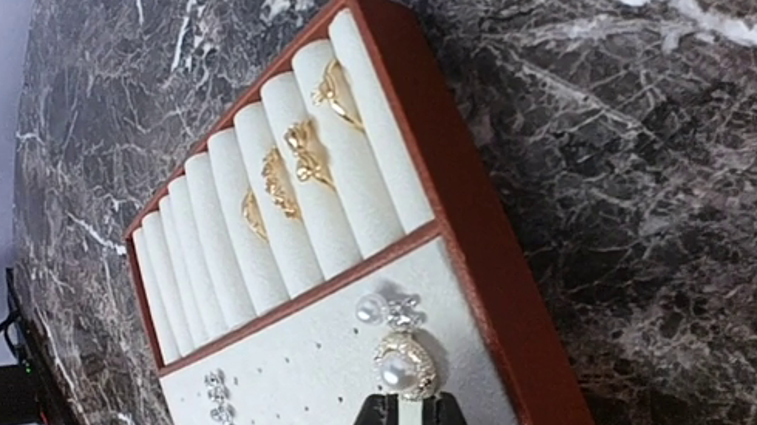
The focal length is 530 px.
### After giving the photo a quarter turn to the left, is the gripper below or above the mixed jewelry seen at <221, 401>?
above

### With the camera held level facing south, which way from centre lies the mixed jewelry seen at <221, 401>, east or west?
east

